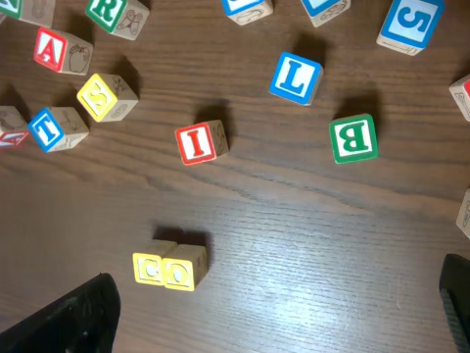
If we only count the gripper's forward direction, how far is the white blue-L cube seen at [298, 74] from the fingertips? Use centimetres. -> Roughly 15.9 cm.
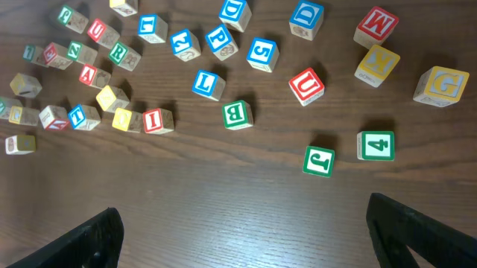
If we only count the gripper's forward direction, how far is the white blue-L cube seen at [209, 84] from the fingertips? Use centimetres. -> Roughly 24.0 cm.
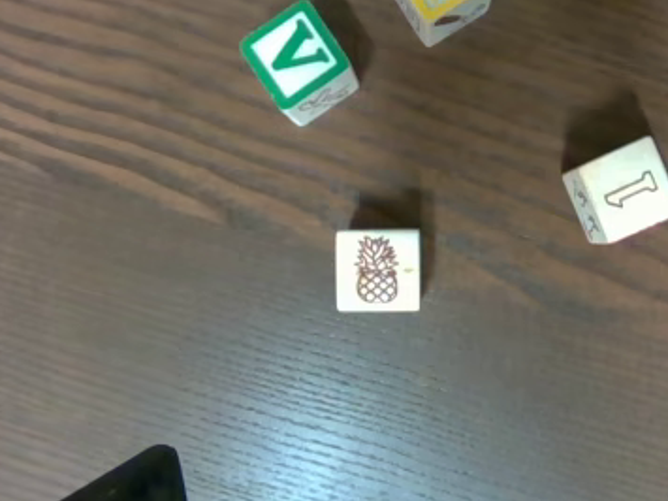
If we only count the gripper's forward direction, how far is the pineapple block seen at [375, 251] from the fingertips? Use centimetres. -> Roughly 13.0 cm.
